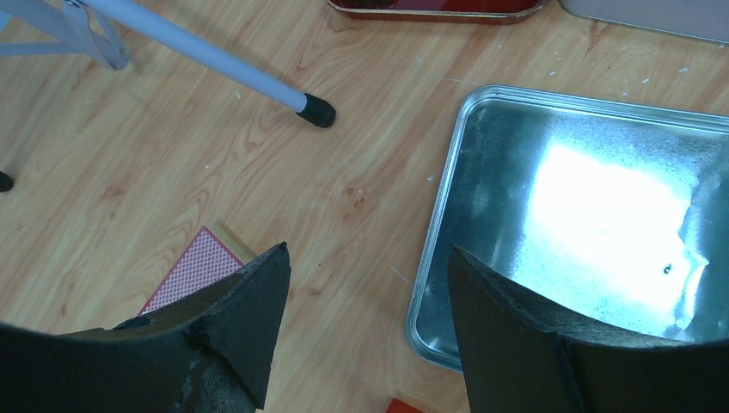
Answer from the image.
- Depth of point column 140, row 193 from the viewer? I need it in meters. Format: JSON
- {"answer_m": 0.321}
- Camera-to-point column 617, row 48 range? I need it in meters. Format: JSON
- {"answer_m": 0.238}
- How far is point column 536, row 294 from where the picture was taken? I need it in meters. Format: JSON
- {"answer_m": 0.096}
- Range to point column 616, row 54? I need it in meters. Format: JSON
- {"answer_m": 0.238}
